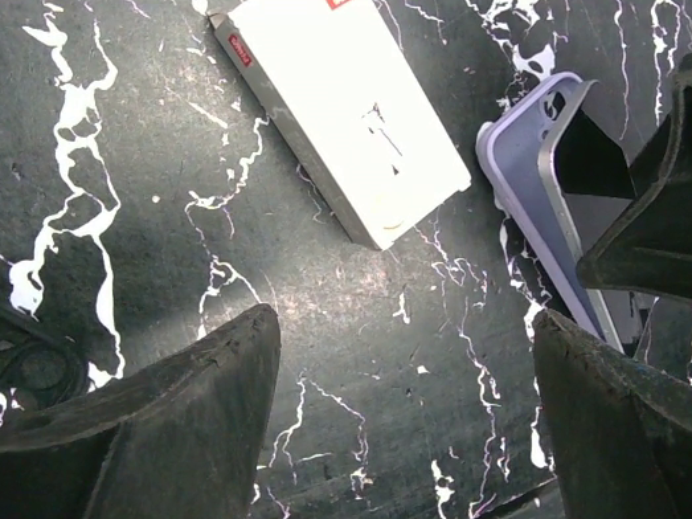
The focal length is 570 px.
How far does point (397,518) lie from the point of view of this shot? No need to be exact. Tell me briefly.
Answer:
Looking through the camera, point (397,518) is about 30 cm away.
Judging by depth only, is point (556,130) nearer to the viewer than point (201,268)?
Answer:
No
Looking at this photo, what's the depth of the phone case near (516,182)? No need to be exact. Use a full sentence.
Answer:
By my estimate, the phone case near (516,182) is 29 cm from the camera.
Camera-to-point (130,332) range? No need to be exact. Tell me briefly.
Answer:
The photo places point (130,332) at a depth of 25 cm.
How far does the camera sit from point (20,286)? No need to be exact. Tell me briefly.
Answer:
The distance from the camera to point (20,286) is 23 cm.
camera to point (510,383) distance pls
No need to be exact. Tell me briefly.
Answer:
From the lens, point (510,383) is about 31 cm away.
